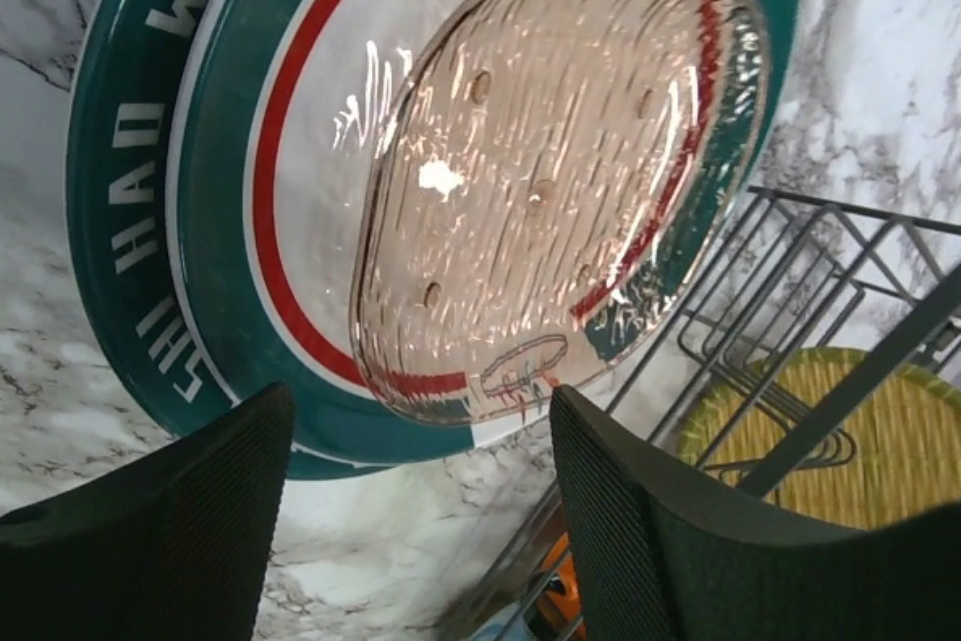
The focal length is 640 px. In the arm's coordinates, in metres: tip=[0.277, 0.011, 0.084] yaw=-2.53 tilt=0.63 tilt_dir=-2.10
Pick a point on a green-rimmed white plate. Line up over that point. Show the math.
Green-rimmed white plate: at (334, 2)
Spot straight below the gripper: (344, 313)
Error right in the image ≈ 0.004 m
Error up in the image ≈ 0.080 m
Image right, in the arm's axes = (cos(yaw), sin(yaw)) = (cos(-2.53), sin(-2.53)) = (-0.819, -0.574)
Image up, in the arm's axes = (-sin(yaw), cos(yaw)) = (0.574, -0.819)
Move = error right * image right + error up * image up = 0.004 * (-0.819, -0.574) + 0.080 * (0.574, -0.819) = (0.043, -0.068) m
Goal = tip + move = (0.277, 0.011) + (0.043, -0.068) = (0.320, -0.057) m
Distance to move = sqrt(0.043^2 + (-0.068)^2) = 0.080 m
Lined up to begin with (within 0.02 m)? 0.080 >= 0.02, so no
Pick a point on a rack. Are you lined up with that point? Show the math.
Rack: at (804, 275)
Spot straight below the gripper: (344, 313)
Error right in the image ≈ 0.320 m
Error up in the image ≈ -0.112 m (measured parallel to the ground, though from here the point appears above the landing spot)
Image right, in the arm's axes = (cos(yaw), sin(yaw)) = (cos(-2.53), sin(-2.53)) = (-0.819, -0.574)
Image up, in the arm's axes = (-sin(yaw), cos(yaw)) = (0.574, -0.819)
Move = error right * image right + error up * image up = 0.320 * (-0.819, -0.574) + (-0.112) * (0.574, -0.819) = (-0.326, -0.092) m
Goal = tip + move = (0.277, 0.011) + (-0.326, -0.092) = (-0.049, -0.081) m
Distance to move = sqrt((-0.326)^2 + (-0.092)^2) = 0.339 m
Lined up (within 0.02 m)? 0.339 >= 0.02, so no
